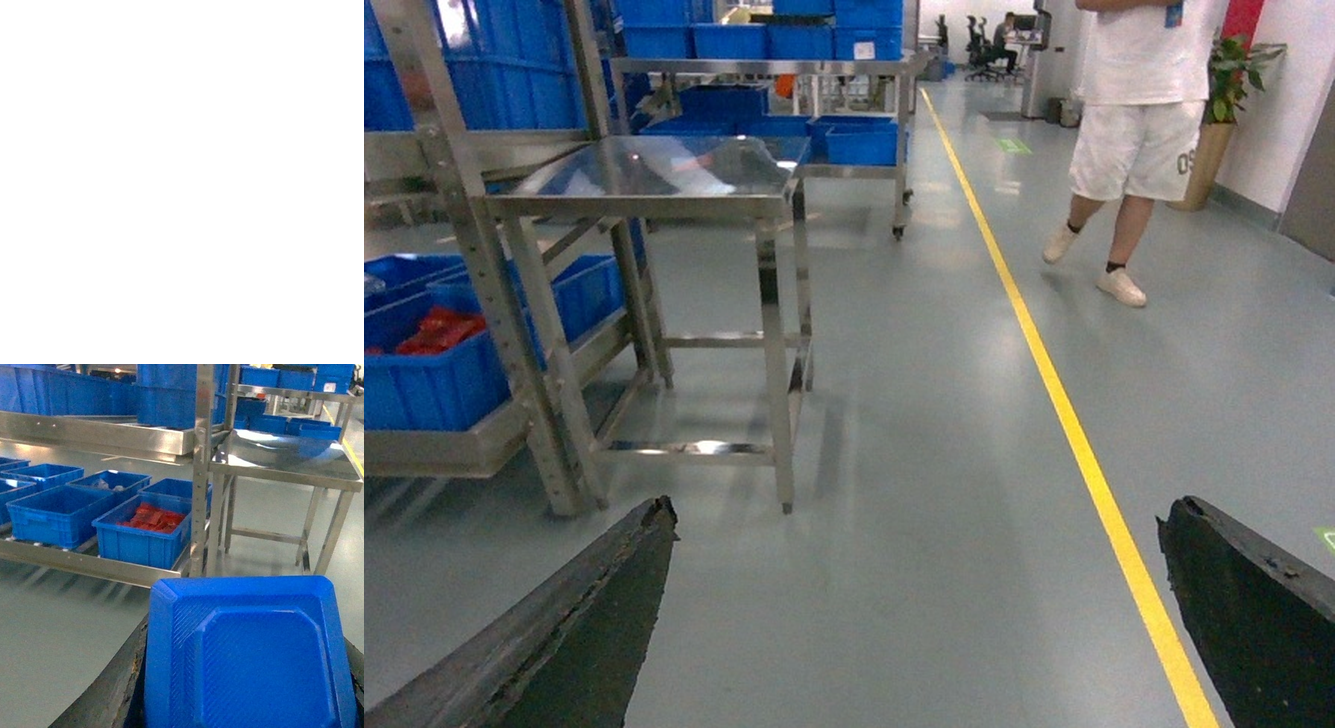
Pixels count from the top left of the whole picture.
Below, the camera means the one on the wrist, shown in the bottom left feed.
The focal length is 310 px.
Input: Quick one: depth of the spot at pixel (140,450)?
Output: 102.9 cm
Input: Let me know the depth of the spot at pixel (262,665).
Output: 6.4 cm
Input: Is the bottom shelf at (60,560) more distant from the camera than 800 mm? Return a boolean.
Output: true
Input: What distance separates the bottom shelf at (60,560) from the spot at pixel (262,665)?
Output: 143.9 cm
